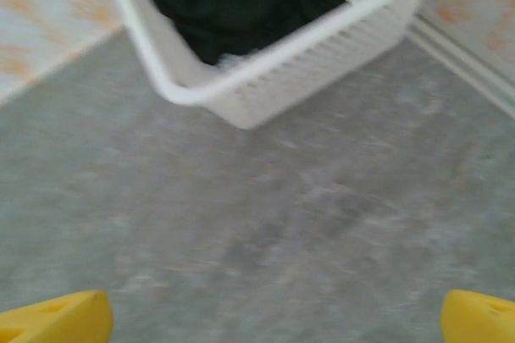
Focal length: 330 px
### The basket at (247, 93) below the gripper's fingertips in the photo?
no

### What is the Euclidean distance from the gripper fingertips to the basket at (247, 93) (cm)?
20.9 cm

